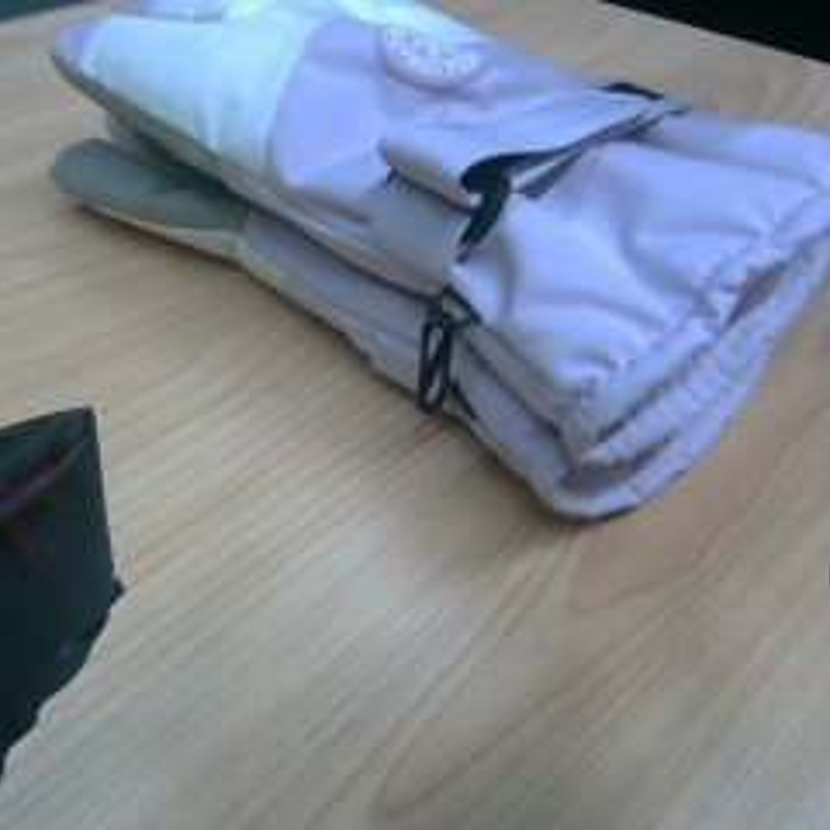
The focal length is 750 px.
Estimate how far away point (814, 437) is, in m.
0.201
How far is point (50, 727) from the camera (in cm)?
14.4
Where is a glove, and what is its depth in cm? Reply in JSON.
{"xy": [561, 240], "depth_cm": 15.6}
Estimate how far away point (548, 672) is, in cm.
15.3
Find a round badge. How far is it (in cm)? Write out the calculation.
Pixel: (434, 63)
Endpoints: (379, 46), (474, 77)
Apparent size = √((474 - 379)² + (77 - 46)²) = 100 px
True size ≈ 2.7 cm
Depth = focal length · true size / apparent size = 750 · 2.7 / 100 = 20.3 cm
